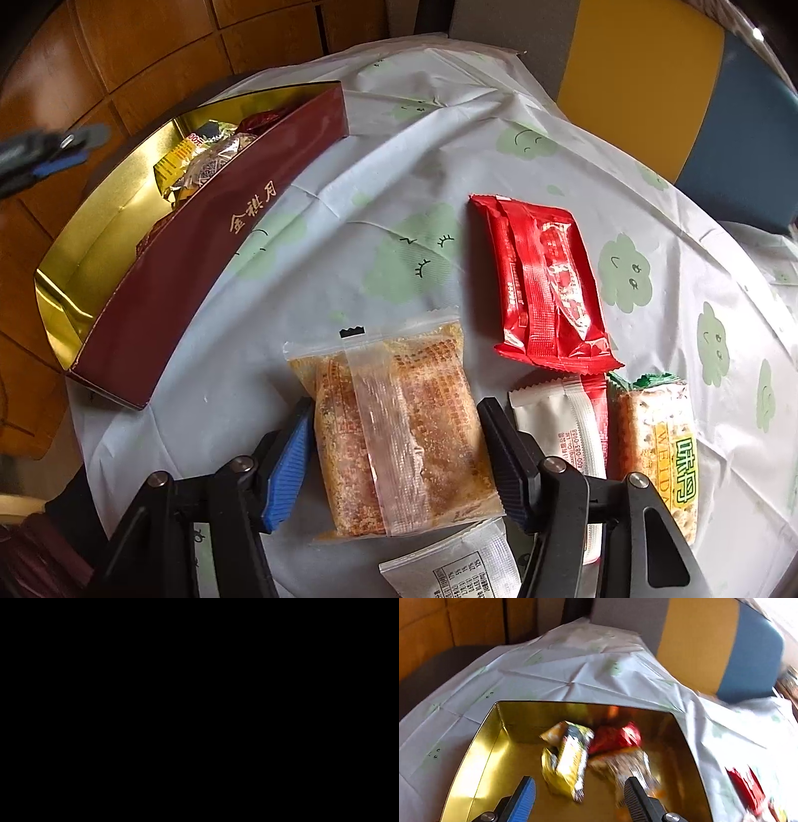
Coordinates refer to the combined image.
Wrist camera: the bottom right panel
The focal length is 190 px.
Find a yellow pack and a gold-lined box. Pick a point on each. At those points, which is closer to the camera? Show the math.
Yellow pack: pixel (567, 760), depth ≈ 21.6 cm
Gold-lined box: pixel (485, 748), depth ≈ 24.0 cm
Comparison: 21.6 < 24.0
Closer to the camera: yellow pack
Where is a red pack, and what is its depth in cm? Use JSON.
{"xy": [615, 737], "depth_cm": 25.3}
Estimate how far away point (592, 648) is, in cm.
54.0
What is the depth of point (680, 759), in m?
0.235
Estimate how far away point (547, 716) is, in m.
0.283
